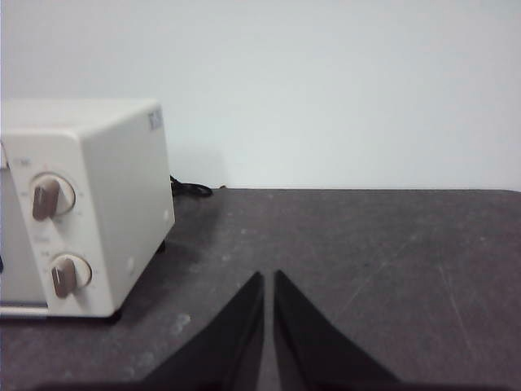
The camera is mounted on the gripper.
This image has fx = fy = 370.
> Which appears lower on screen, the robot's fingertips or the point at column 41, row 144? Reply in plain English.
The robot's fingertips are lower in the picture.
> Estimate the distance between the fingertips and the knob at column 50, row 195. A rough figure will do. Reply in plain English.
Distance from the claw tips to the knob at column 50, row 195 is estimated at 24 centimeters.
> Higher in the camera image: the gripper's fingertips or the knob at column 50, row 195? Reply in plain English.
In the camera image, the knob at column 50, row 195 appears higher than the gripper's fingertips.
